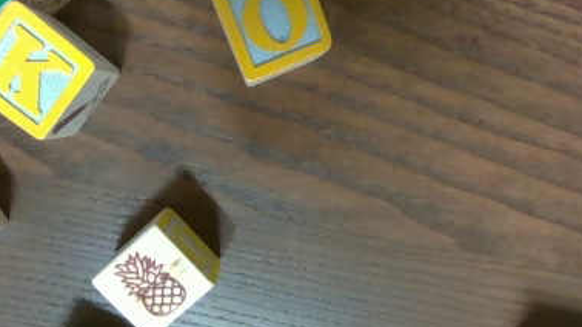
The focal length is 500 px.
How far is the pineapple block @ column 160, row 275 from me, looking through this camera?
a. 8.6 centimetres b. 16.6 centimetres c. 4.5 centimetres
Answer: b.
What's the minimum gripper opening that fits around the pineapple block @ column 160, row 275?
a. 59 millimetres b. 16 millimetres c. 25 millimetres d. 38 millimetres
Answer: d.
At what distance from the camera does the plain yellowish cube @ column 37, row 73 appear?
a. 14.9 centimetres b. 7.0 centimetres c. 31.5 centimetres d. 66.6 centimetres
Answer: a.
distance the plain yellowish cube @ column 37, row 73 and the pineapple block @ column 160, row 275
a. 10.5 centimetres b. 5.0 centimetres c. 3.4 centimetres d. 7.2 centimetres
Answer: d.
